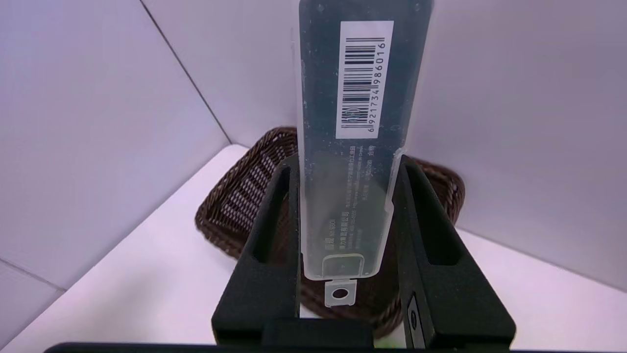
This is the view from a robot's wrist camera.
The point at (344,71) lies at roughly 9.7 cm from the camera.
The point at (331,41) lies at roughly 9.2 cm from the camera.
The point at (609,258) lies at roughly 30.5 cm from the camera.
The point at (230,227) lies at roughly 46.2 cm from the camera.
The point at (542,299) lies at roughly 34.4 cm from the camera.
